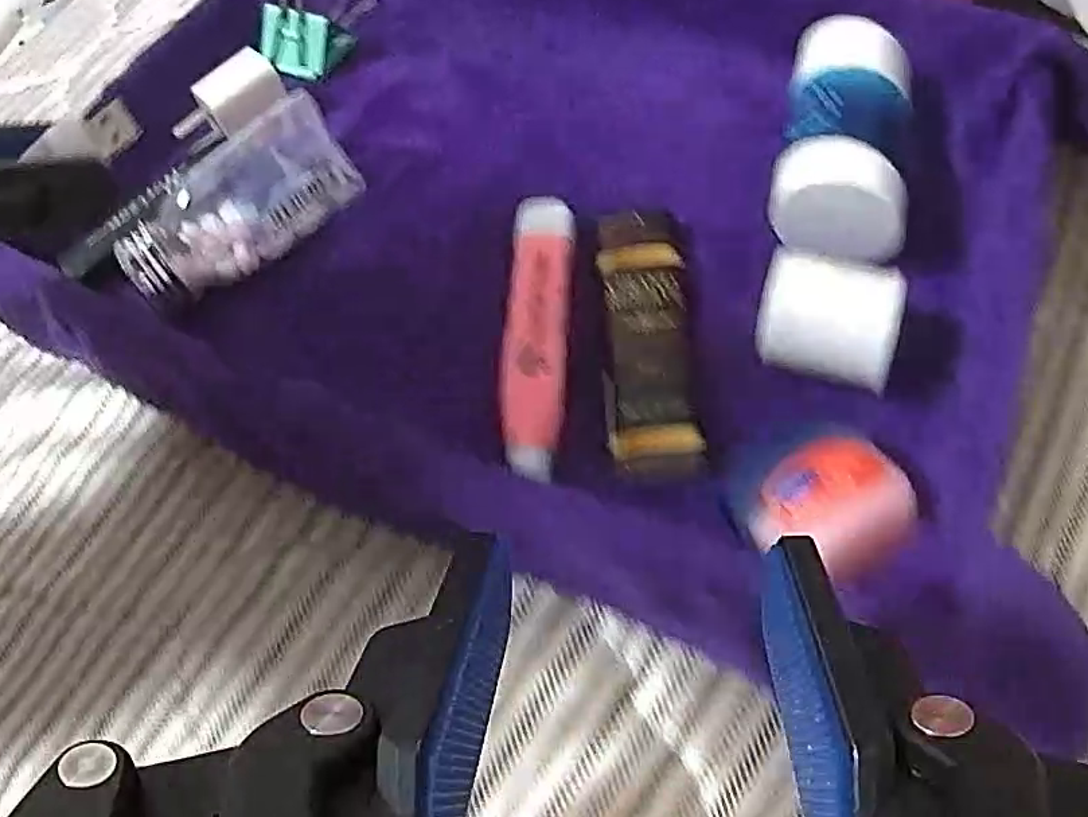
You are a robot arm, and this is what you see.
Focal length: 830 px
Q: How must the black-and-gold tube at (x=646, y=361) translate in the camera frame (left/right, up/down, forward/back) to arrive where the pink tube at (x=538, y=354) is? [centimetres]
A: 2.7 centimeters to the left / 0.2 centimeters up / 0.1 centimeters forward
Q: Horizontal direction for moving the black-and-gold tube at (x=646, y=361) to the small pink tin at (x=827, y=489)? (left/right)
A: Right
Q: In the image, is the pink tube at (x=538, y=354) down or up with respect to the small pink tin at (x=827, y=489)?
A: Up
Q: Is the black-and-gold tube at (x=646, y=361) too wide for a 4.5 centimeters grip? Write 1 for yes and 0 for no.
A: 0
